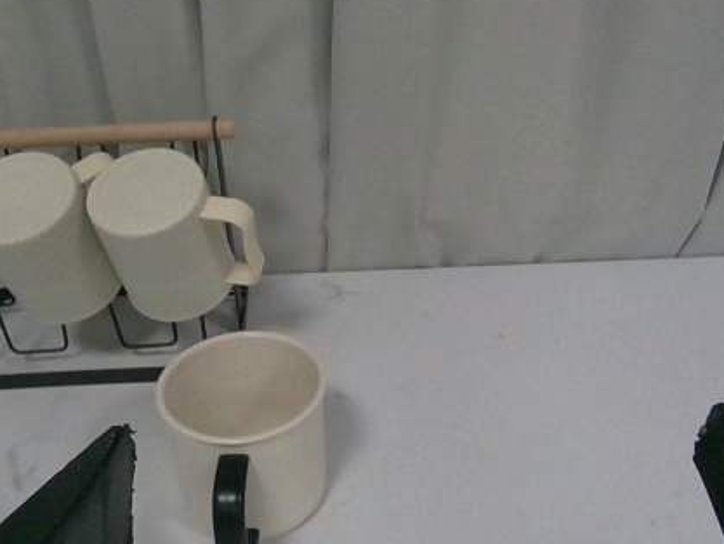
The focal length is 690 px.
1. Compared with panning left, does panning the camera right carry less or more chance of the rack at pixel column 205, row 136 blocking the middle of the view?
less
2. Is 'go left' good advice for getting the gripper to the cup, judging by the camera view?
yes
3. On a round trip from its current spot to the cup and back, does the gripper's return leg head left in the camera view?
no
